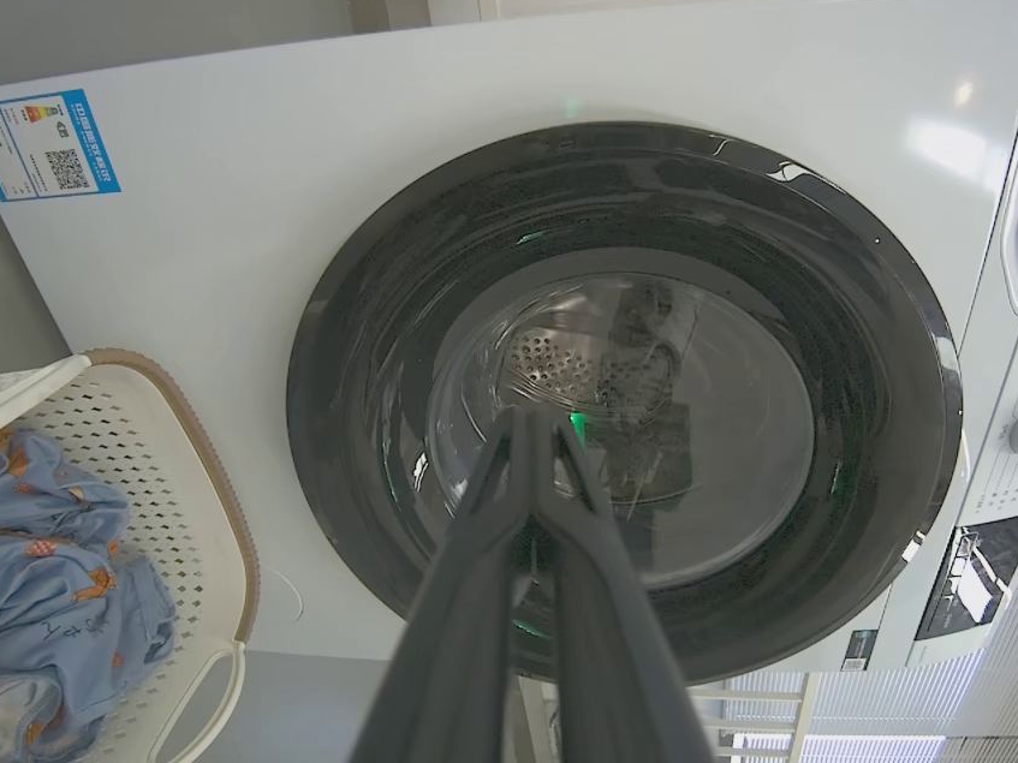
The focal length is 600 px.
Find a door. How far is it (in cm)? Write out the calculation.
Location: (382, 380)
Edge pixels: (302, 317), (934, 459)
Span in the image = sqrt((934 - 302)**2 + (459 - 317)**2) = 648 px
Physical span ~ 40.5 cm
Distance from the camera = focal length * physical span / span in the image = 600 * 40.5 / 648 = 37.5 cm
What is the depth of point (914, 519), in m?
0.389
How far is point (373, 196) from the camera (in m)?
0.355
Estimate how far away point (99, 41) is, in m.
0.482
